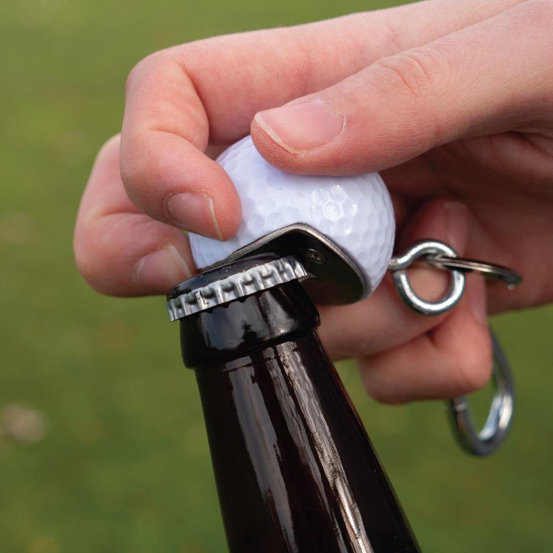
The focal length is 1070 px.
1. What is the distance between the camera and the bottle cap near <232, 283>? Answer in a sentence.
As far as I can tell, the bottle cap near <232, 283> is 21.3 cm from the camera.
2. Does the gap between the lens and pixel <95, 254> exceed 68 cm?
no
3. Tell me the distance between the bottle cap near <232, 283> and the white golf ball near <307, 205>. Answer in a sentence.
The 3D distance between the bottle cap near <232, 283> and the white golf ball near <307, 205> comes to 2.7 cm.
